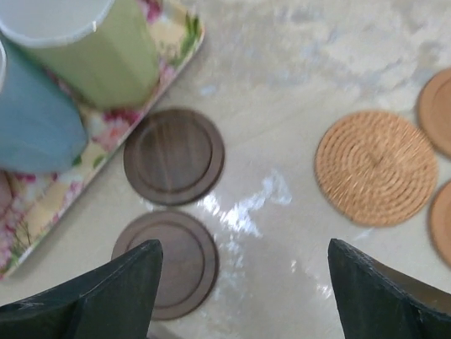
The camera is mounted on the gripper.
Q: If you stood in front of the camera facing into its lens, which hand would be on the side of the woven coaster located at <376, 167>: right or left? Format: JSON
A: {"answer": "left"}
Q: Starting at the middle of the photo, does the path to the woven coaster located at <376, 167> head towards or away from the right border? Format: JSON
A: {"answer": "towards"}
